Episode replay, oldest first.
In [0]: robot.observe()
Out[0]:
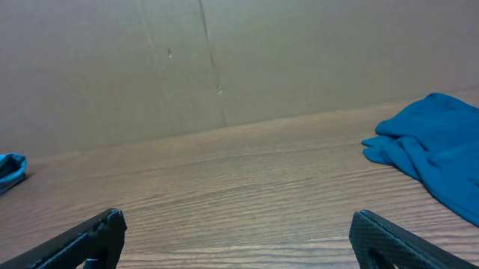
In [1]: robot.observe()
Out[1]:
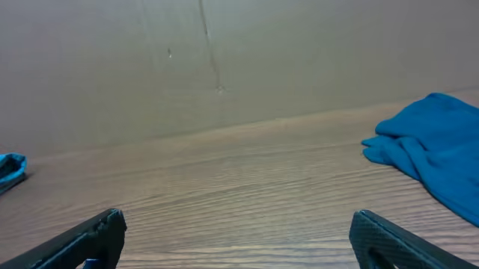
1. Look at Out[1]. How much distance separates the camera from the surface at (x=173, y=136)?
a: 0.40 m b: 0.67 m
b: 0.67 m
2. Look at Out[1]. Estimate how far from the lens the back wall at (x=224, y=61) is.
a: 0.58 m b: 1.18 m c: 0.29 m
a: 0.58 m
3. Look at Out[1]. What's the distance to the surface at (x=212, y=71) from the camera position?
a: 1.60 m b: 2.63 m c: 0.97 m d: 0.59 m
d: 0.59 m
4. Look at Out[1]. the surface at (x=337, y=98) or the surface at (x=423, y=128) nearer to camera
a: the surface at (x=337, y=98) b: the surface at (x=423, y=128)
b: the surface at (x=423, y=128)
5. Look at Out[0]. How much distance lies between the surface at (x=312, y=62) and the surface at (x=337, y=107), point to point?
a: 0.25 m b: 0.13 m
b: 0.13 m
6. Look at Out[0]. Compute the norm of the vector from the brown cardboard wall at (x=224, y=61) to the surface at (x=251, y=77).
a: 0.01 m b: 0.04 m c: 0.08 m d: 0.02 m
c: 0.08 m
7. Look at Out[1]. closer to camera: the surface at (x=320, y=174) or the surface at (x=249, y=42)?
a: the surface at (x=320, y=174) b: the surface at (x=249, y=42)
a: the surface at (x=320, y=174)
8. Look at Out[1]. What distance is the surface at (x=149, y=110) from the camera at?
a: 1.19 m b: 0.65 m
b: 0.65 m
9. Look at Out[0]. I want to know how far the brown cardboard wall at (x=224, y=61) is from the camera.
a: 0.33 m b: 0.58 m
b: 0.58 m
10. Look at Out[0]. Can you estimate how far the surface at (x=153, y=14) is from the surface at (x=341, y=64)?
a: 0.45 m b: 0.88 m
a: 0.45 m
